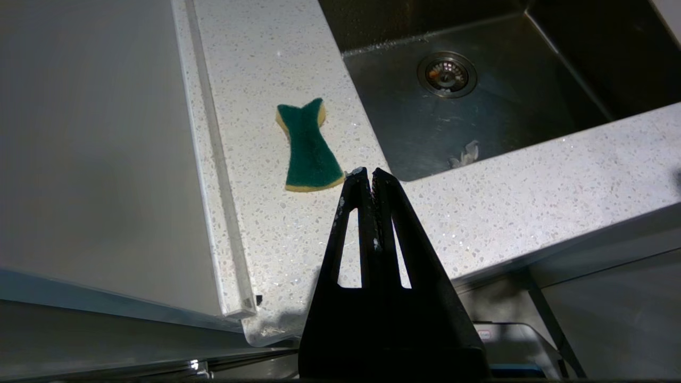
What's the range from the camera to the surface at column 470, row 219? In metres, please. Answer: about 0.300 m
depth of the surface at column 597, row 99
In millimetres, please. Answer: about 591 mm
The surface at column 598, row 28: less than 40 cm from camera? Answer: no
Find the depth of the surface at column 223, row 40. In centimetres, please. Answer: about 36.4 cm
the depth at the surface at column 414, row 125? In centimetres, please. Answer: about 60.5 cm
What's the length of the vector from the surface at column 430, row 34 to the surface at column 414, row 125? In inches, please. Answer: about 8.0 in
